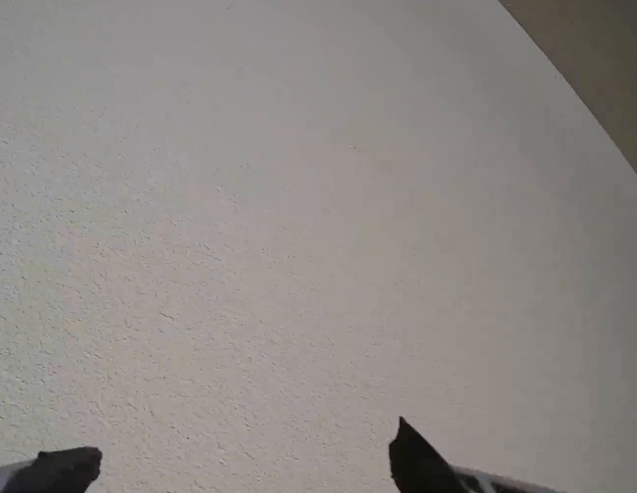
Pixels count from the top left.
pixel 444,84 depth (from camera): 0.94 m
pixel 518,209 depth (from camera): 0.84 m
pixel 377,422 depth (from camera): 0.43 m
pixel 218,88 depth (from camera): 0.56 m
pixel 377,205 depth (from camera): 0.61 m
